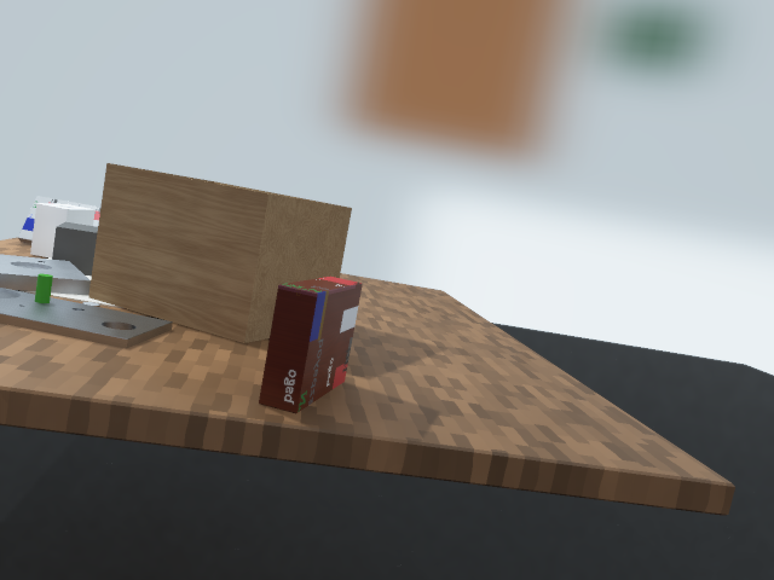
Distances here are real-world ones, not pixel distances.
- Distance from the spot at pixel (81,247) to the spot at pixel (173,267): 26.4 cm
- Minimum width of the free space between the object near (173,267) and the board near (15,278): 1.0 cm
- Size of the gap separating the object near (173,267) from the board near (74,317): 2.4 cm
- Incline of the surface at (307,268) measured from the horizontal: 90 deg
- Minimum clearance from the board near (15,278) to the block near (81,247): 1.0 cm
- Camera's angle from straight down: 83 deg
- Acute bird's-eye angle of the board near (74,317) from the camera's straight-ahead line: 87 deg
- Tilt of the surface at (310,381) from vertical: 0 deg
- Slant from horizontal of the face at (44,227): 90 deg
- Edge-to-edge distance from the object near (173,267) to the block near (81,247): 11.3 cm
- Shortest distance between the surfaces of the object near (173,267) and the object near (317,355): 10.7 cm
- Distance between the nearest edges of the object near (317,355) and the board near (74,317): 15.8 cm
